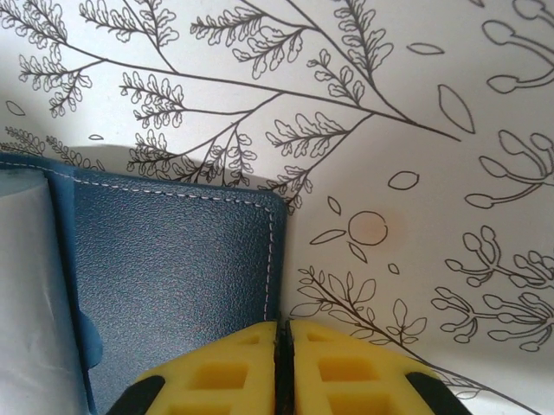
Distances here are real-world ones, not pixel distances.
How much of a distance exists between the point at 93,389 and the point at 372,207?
11.6cm

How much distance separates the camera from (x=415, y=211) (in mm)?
75

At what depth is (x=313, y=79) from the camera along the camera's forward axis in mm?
72

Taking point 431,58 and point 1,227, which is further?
point 1,227

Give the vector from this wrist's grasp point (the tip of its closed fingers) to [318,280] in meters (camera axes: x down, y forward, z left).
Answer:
(-0.017, -0.006, -0.009)

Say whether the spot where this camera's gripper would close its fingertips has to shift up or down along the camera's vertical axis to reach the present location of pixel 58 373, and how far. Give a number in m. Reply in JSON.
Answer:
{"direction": "down", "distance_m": 0.018}

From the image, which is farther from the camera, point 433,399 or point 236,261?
point 236,261

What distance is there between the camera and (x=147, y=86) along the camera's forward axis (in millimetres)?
84

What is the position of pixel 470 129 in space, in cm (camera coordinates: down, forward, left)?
(-1.6, 6.7, -3.8)

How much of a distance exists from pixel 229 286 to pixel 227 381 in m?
0.03

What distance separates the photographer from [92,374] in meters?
0.12

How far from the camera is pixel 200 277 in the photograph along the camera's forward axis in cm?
9.3

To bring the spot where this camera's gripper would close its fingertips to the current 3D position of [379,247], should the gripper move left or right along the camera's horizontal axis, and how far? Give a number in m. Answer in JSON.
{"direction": "right", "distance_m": 0.022}

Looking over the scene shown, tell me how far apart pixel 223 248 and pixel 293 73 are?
46 millimetres

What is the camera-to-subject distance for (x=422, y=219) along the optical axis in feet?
0.24

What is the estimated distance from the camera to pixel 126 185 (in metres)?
0.09

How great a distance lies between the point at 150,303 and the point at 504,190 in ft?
0.32

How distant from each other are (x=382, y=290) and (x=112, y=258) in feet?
0.25

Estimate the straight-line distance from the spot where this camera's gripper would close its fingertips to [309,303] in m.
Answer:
0.01

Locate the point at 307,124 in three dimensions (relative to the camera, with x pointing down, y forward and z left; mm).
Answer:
(-19, 76, -6)

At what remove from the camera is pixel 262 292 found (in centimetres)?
9.0

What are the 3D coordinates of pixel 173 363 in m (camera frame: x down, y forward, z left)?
(0.031, 0.067, 0.021)

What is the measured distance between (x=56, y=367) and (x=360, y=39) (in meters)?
0.13

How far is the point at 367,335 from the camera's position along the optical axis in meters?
0.09

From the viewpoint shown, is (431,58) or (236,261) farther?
(236,261)
